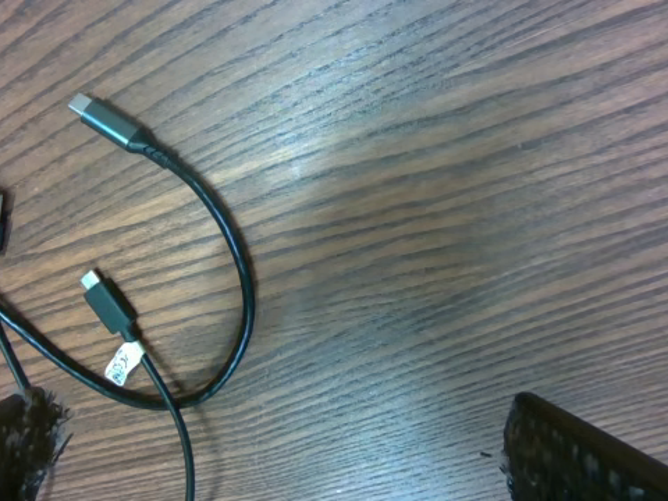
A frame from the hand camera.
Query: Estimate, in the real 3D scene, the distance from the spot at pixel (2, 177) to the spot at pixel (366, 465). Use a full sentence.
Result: The 3D distance between the spot at pixel (2, 177) and the spot at pixel (366, 465) comes to 0.192 m.
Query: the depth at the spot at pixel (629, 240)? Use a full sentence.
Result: The distance between the lens and the spot at pixel (629, 240) is 0.162 m.
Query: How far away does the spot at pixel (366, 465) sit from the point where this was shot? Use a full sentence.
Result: The spot at pixel (366, 465) appears at a camera distance of 0.188 m.
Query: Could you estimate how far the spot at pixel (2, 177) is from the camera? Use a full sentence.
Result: The camera sees the spot at pixel (2, 177) at a depth of 0.173 m.
